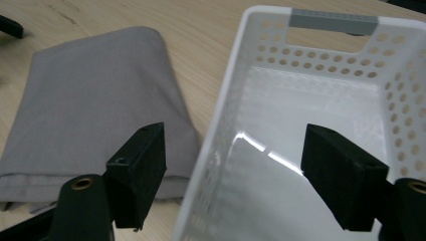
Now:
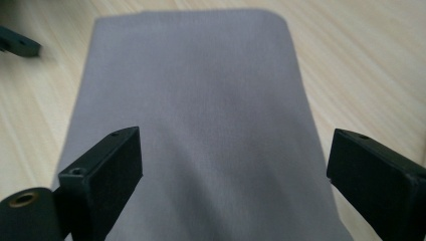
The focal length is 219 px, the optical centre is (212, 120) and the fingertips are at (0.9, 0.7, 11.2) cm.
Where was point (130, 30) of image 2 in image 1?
[55, 54]
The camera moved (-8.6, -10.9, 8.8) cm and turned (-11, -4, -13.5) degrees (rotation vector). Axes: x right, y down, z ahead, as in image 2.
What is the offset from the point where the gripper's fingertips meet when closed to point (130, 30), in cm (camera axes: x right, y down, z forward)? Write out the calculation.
Same point in image 1: (55, 54)
Lens distortion: small
With the camera's turn undone = (55, 54) rotated by (11, 4, 13.5) degrees = (89, -27)
Shift in y = -27 - 30 = -57 px
Pixels from centre = -27 - 120 = -147 px
Depth = (focal length * move down - pixels from centre * move ahead) / shift = (219 * (-10.9) - (-147) * 8.8) / (-57) = (-2387.1 - (-1293.6)) / (-57) = -1093.5 / (-57) = 19.2 cm
Right of the camera = (x - centre x) * depth / focal length = (130 - 212) * 19.2 / 219 = -7.2 cm
Down from the camera = (y - centre y) * depth / focal length = (30 - 120) * 19.2 / 219 = -7.9 cm
Offset = (right, down, depth) - fingertips = (-7.2, -7.9, 19.2) - (0.9, 0.7, 11.2) = (-8.1, -8.6, 8.0) cm
Between the fingers? no
